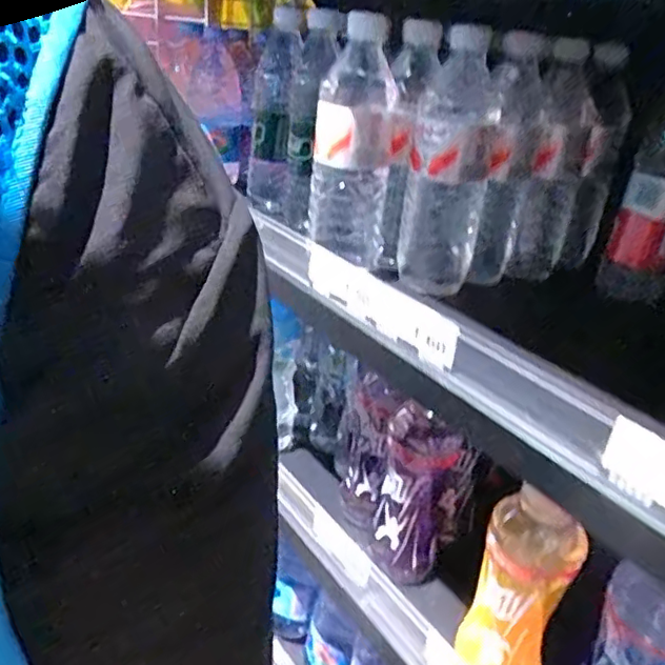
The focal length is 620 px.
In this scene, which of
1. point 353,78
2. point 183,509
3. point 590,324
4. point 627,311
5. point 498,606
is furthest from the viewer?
point 590,324

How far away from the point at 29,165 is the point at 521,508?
0.411 m

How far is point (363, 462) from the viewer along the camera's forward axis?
2.159ft

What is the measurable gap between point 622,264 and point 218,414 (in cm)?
53.5

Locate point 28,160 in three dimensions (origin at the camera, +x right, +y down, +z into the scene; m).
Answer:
(-0.087, -0.049, 0.178)

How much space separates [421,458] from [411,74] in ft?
1.181

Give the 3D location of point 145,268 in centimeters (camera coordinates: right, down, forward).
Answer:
(-5.8, -2.0, 19.3)

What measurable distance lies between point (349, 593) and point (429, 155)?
0.425 m

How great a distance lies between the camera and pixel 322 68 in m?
0.639

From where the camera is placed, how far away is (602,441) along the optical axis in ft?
1.188

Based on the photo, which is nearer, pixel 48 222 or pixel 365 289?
pixel 48 222

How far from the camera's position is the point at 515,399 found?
1.358 ft

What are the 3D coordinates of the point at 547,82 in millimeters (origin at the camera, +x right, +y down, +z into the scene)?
(201, -233, 580)

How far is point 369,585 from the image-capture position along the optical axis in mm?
606

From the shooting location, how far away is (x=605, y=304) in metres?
0.689

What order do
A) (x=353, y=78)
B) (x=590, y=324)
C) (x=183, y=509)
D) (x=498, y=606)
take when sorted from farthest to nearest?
(x=590, y=324) > (x=353, y=78) > (x=498, y=606) > (x=183, y=509)

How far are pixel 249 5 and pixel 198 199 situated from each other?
869 mm

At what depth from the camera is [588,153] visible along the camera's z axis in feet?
2.044

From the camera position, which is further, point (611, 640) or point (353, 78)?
point (353, 78)

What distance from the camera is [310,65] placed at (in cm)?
65.3

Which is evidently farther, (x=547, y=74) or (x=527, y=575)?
(x=547, y=74)

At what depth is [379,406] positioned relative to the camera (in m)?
0.614

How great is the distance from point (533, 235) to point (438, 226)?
0.440 feet
